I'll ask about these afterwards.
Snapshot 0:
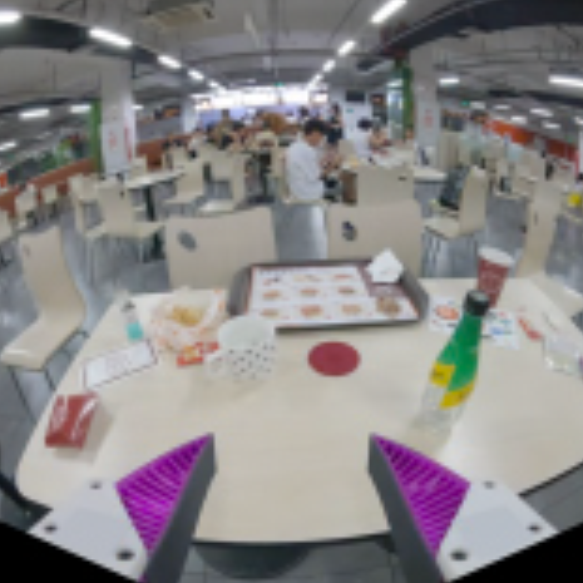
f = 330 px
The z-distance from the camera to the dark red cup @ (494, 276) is 0.642 metres.
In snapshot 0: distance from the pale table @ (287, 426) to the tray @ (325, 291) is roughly 0.378 metres
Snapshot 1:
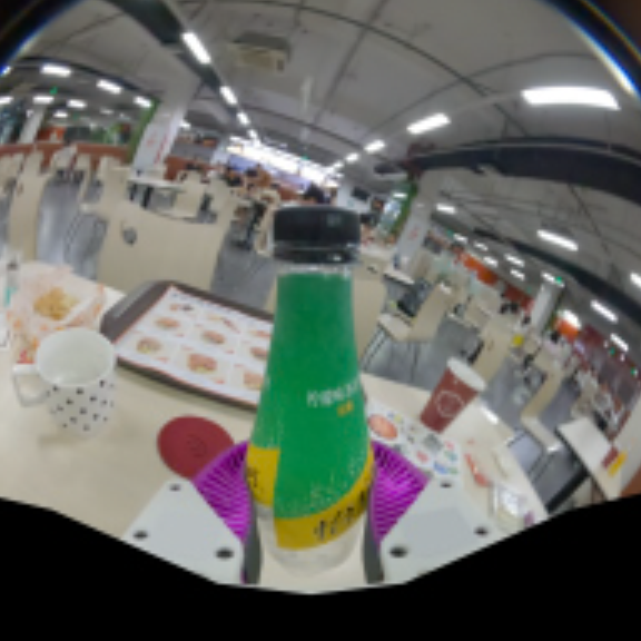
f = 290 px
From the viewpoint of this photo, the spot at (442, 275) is 5.728 metres away.
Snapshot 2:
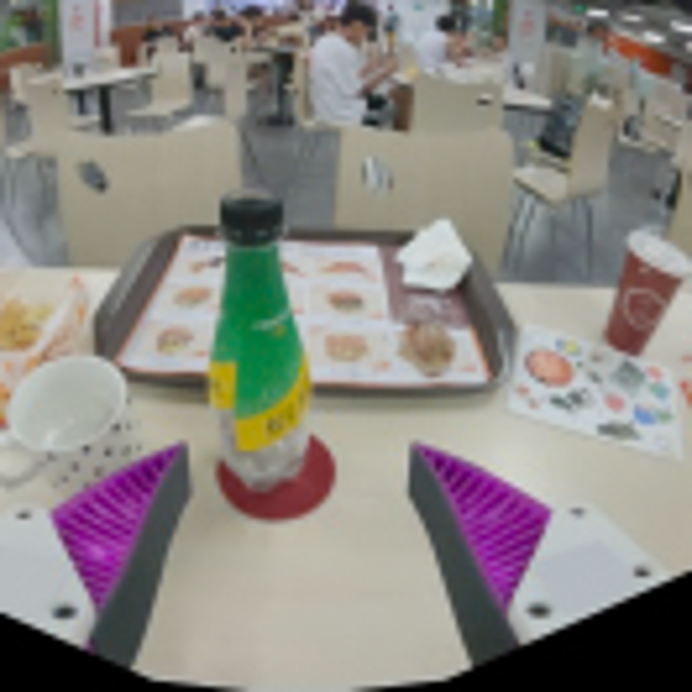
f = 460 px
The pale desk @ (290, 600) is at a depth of 0.262 metres.
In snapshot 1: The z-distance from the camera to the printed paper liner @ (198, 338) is 0.445 metres.
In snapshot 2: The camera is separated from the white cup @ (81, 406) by 0.309 metres.
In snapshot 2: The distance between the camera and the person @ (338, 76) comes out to 2.002 metres.
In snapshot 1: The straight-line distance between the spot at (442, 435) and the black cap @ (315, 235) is 0.529 metres.
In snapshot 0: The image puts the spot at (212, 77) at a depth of 6.135 metres.
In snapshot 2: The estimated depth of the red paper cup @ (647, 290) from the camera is 0.419 metres.
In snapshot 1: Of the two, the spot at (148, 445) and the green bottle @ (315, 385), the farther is the spot at (148, 445).
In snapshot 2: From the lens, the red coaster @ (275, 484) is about 0.318 metres away.
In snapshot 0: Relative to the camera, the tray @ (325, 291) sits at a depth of 0.753 metres.
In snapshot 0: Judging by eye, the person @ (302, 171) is 2.473 metres from the camera.
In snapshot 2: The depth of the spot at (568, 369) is 0.450 metres.
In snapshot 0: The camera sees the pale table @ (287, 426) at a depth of 0.438 metres.
